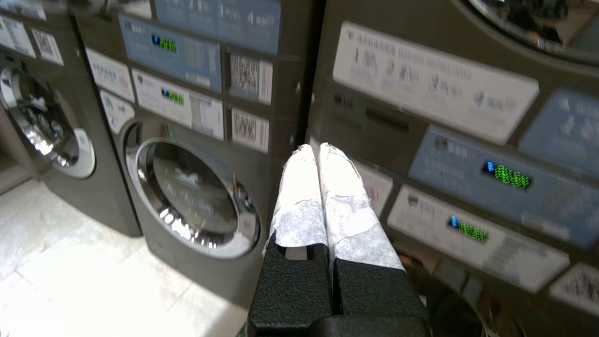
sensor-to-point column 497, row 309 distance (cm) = 67
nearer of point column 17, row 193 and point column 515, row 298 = point column 515, row 298
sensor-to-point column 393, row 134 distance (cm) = 56
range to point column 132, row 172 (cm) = 113
